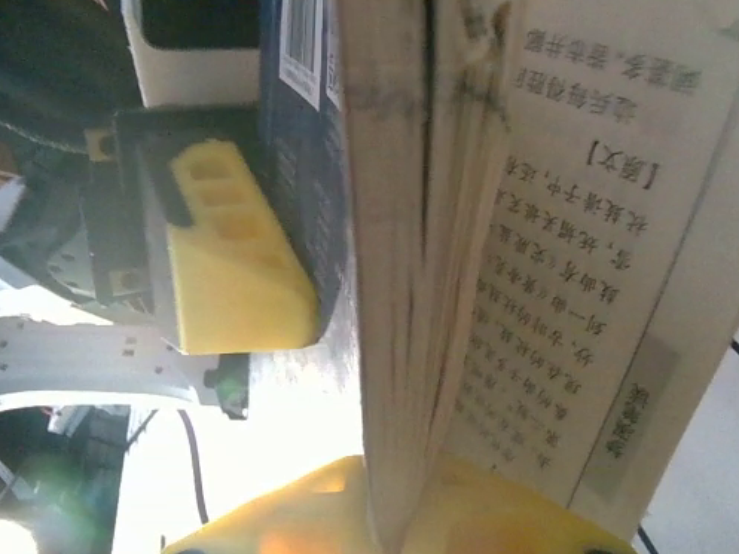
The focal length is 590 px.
Query: Estimate the distance from the camera to point x=194, y=183.
Result: 0.146m
Query: Tell me how far into the scene point x=210, y=66 sits, measured from the camera.
Result: 0.176m
Query: Relative to point x=436, y=54, how far back does point x=106, y=192 sit?
Result: 0.114m
Query: Which one is farther, camera-wise: point x=95, y=85 or point x=693, y=443?
Result: Point x=693, y=443
Query: Guess how far point x=214, y=312 is from the lens.
Result: 0.134m
Query: Checking: how far is point x=106, y=192 from point x=95, y=85?
Result: 0.076m
